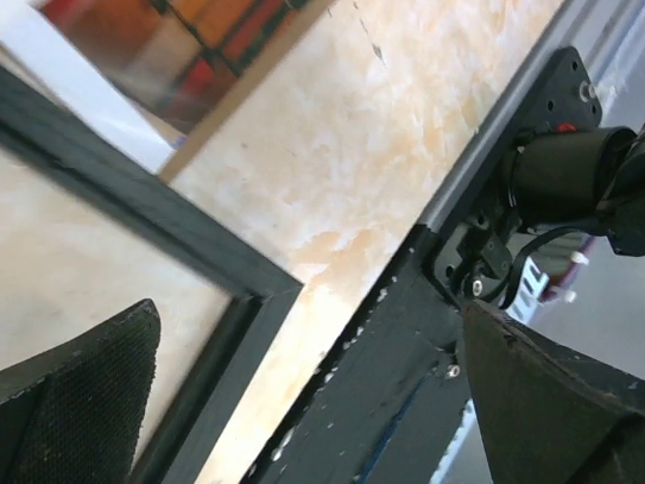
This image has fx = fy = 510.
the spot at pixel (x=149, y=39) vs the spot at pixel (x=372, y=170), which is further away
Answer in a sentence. My answer is the spot at pixel (x=372, y=170).
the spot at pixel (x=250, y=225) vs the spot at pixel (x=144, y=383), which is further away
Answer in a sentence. My answer is the spot at pixel (x=250, y=225).
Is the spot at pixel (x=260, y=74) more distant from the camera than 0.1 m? yes
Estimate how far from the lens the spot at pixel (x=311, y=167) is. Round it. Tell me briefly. Somewhere near 0.25 m.
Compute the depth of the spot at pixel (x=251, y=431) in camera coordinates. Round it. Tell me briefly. Depth: 0.25 m.
